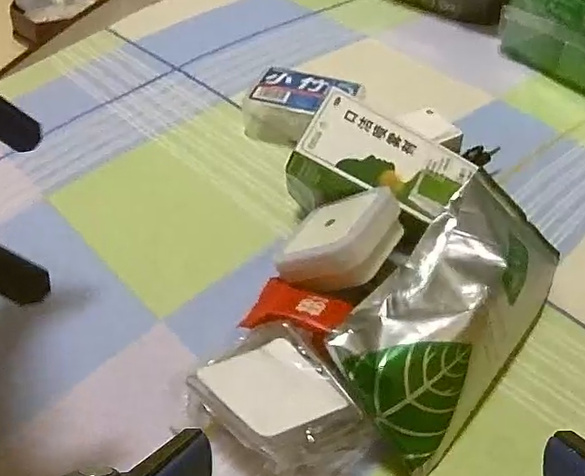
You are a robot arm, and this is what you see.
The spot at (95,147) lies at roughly 0.485 m from the camera.
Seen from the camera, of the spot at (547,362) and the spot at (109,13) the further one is the spot at (109,13).
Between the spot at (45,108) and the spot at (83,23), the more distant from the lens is the spot at (83,23).
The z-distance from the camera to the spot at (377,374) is 0.296 m.
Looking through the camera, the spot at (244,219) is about 0.430 m away.
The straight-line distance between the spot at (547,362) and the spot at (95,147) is 0.366 m.
